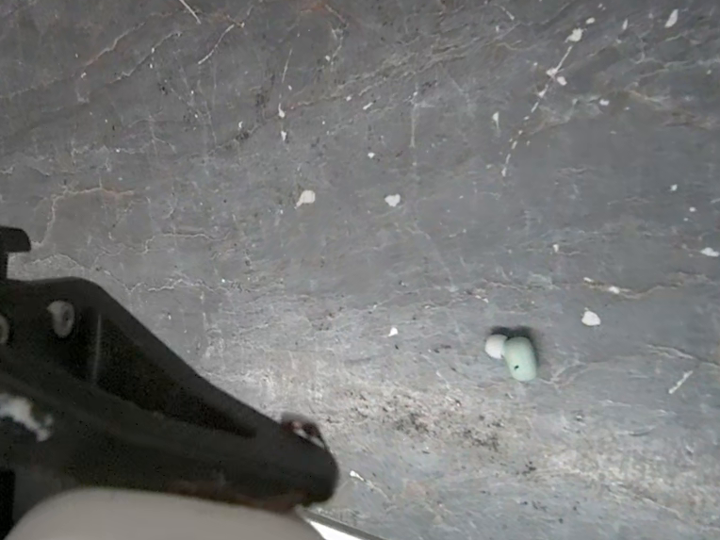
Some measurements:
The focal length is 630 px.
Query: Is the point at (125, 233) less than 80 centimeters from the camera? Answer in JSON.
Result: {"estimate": true}
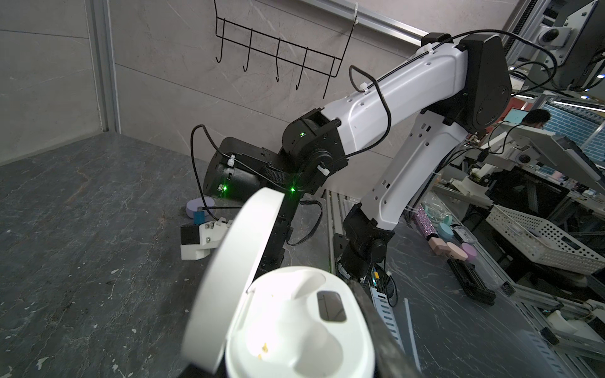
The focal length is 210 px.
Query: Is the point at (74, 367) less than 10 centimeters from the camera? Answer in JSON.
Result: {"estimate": false}
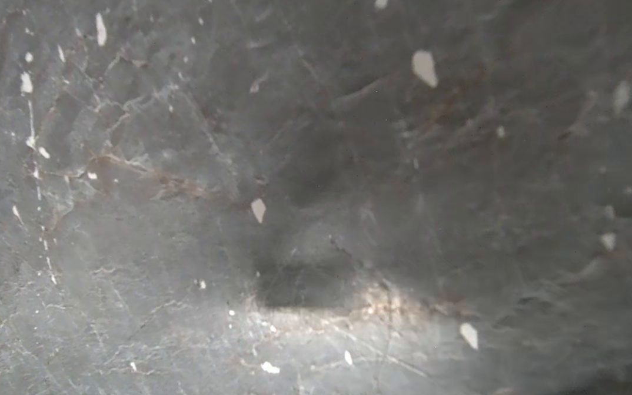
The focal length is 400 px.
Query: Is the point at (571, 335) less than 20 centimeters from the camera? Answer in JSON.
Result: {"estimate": true}
